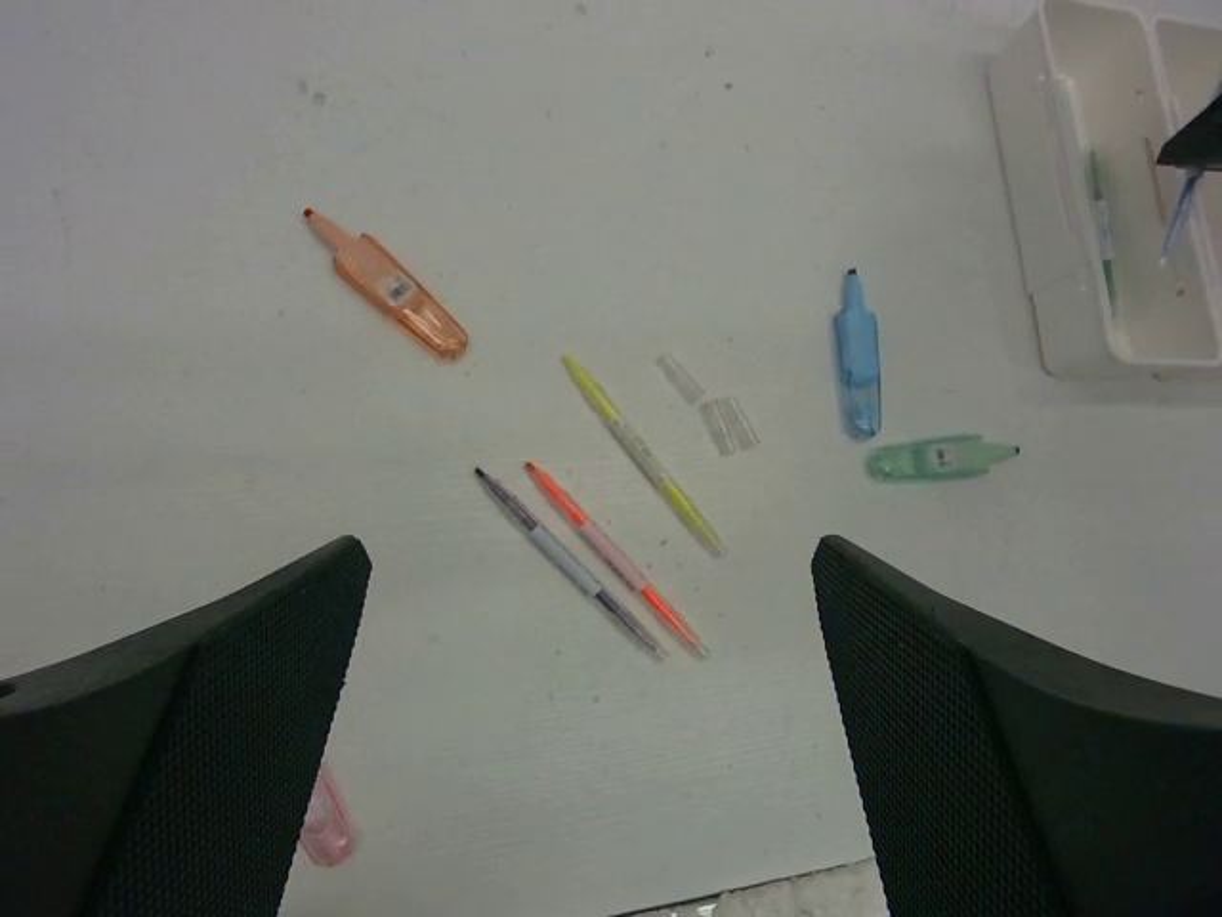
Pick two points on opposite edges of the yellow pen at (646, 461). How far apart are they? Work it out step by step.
Actual size: about 14.3 cm
Endpoints: (564, 357), (719, 553)
Apparent size = sqrt((719 - 564)^2 + (553 - 357)^2) = 250 px
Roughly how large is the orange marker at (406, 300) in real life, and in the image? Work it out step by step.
Actual size: about 11.4 cm
Endpoints: (304, 211), (464, 350)
Apparent size = sqrt((464 - 304)^2 + (350 - 211)^2) = 212 px
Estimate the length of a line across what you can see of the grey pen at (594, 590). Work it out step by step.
Actual size: about 14.4 cm
Endpoints: (474, 470), (662, 658)
Apparent size = sqrt((662 - 474)^2 + (658 - 470)^2) = 266 px
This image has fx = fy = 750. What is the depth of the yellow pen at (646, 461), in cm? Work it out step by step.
Distance = focal length * actual size / apparent size = 750 * 14.3 / 250 = 42.9 cm
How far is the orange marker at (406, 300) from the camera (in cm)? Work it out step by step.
Distance = focal length * actual size / apparent size = 750 * 11.4 / 212 = 40.3 cm
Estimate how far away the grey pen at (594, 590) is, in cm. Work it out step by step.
Distance = focal length * actual size / apparent size = 750 * 14.4 / 266 = 40.6 cm
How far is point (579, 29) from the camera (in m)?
0.475
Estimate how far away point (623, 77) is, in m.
0.477
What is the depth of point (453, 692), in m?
0.377
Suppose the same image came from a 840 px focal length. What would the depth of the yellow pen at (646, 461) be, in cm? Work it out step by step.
Distance = focal length * actual size / apparent size = 840 * 14.3 / 250 = 48.0 cm
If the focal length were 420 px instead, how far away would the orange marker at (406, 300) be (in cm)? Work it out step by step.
Distance = focal length * actual size / apparent size = 420 * 11.4 / 212 = 22.6 cm
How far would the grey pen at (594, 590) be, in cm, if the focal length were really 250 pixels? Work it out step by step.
Distance = focal length * actual size / apparent size = 250 * 14.4 / 266 = 13.5 cm
